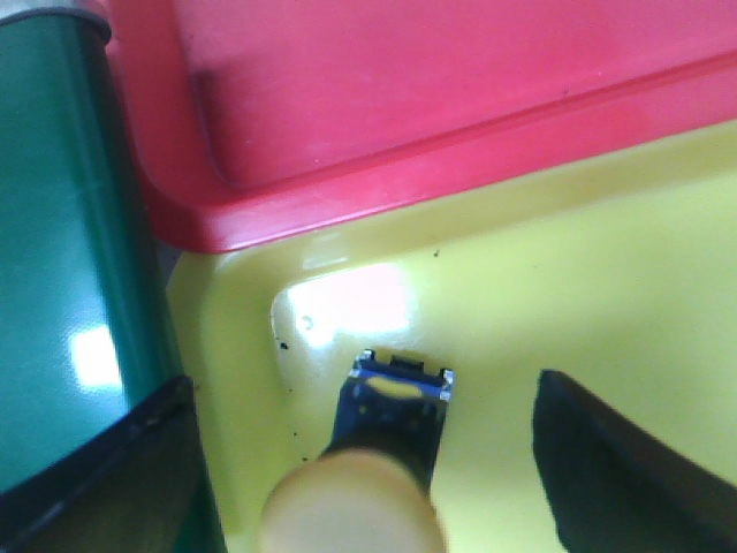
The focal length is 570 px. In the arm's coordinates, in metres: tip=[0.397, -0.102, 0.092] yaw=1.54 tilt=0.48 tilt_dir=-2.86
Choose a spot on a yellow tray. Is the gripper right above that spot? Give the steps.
Yellow tray: pixel (590, 270)
Where the gripper would land: (403, 389)
Offset right in the image ≈ 0.059 m
Offset up in the image ≈ 0.035 m
Image right, in the arm's axes = (cos(yaw), sin(yaw)) = (cos(1.54), sin(1.54)) = (0.031, 1.000)
Image up, in the arm's axes = (-sin(yaw), cos(yaw)) = (-1.000, 0.031)
Move = offset right * image right + offset up * image up = 0.059 * (0.031, 1.000) + 0.035 * (-1.000, 0.031) = (-0.033, 0.060) m
New position = tip + move = (0.397, -0.102) + (-0.033, 0.060) = (0.364, -0.042) m
Distance to move = sqrt((-0.033)^2 + 0.060^2) = 0.068 m
Lined up (within 0.02 m)? 0.068 >= 0.02, so no
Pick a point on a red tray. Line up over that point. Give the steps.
Red tray: pixel (285, 118)
Where the gripper would land: (403, 389)
Offset right in the image ≈ -0.042 m
Offset up in the image ≈ 0.092 m
Image right, in the arm's axes = (cos(yaw), sin(yaw)) = (cos(1.54), sin(1.54)) = (0.031, 1.000)
Image up, in the arm's axes = (-sin(yaw), cos(yaw)) = (-1.000, 0.031)
Move = offset right * image right + offset up * image up = -0.042 * (0.031, 1.000) + 0.092 * (-1.000, 0.031) = (-0.093, -0.039) m
New position = tip + move = (0.397, -0.102) + (-0.093, -0.039) = (0.304, -0.141) m
Distance to move = sqrt((-0.093)^2 + (-0.039)^2) = 0.101 m
Lined up before the move (within 0.02 m)? 0.101 >= 0.02, so no
